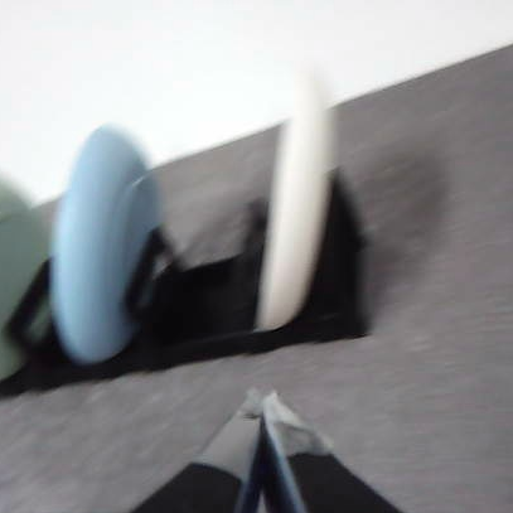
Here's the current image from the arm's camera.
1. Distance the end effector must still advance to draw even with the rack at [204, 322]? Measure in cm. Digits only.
35.0
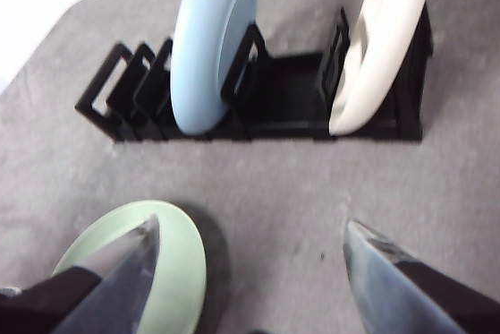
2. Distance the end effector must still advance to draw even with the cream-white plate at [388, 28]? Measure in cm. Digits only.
13.7
